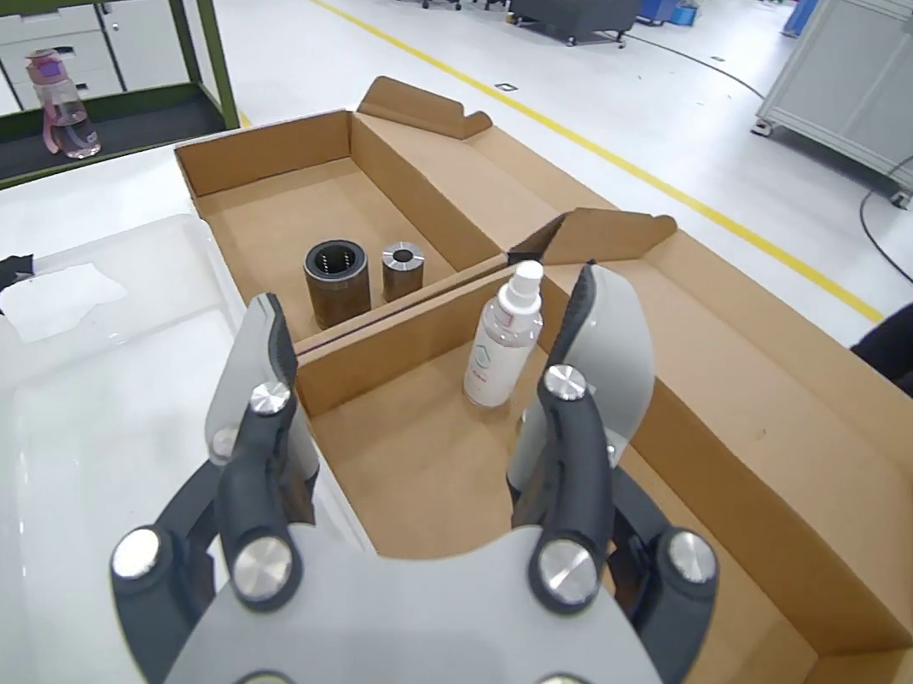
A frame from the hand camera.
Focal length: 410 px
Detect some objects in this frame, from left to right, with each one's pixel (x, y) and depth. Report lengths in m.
1. pink water bottle: [68, 130]; 0.837 m
2. small metal cylinder: [336, 271]; 0.352 m
3. small metal cylinder: [403, 262]; 0.383 m
4. cardboard box: [409, 164]; 0.447 m
5. white spray bottle: [510, 325]; 0.266 m

